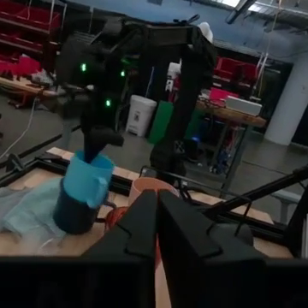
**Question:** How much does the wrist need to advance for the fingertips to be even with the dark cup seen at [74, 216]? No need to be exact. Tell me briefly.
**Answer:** 36 cm.

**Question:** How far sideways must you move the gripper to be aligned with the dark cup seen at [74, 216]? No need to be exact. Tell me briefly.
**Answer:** From here, 13 cm to the left.

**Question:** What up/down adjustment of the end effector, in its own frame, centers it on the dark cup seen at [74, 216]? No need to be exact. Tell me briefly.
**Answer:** About 23 cm down.

